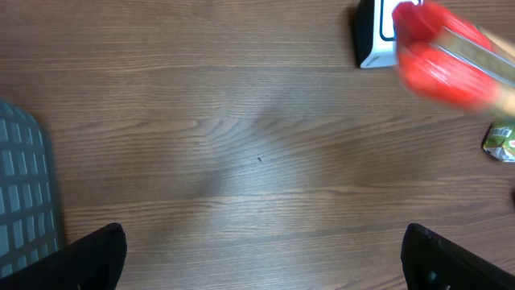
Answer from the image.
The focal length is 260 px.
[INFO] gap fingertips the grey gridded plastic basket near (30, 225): 31.6 centimetres.
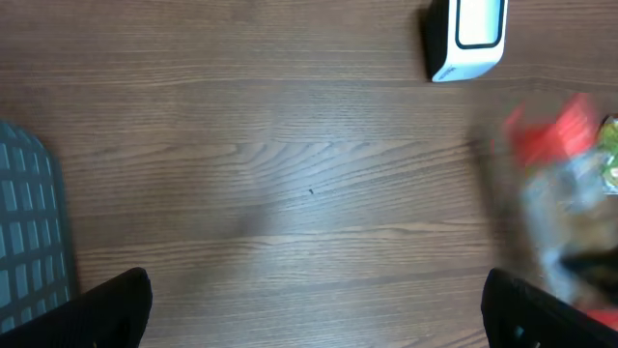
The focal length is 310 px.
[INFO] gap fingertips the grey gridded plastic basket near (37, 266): 31.7 centimetres.
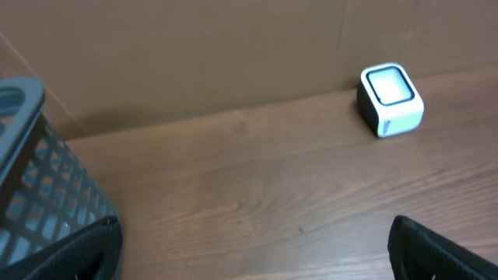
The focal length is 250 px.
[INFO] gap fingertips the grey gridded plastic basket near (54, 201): 28.7 centimetres.
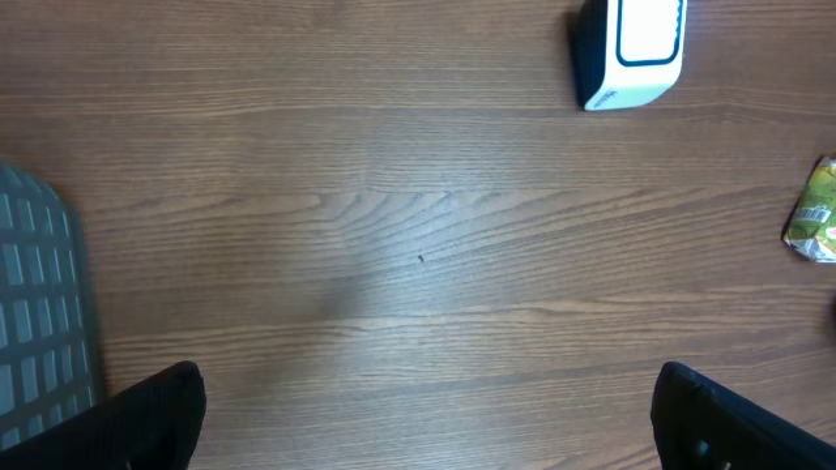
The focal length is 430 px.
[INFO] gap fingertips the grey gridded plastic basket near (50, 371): 31.6 centimetres.
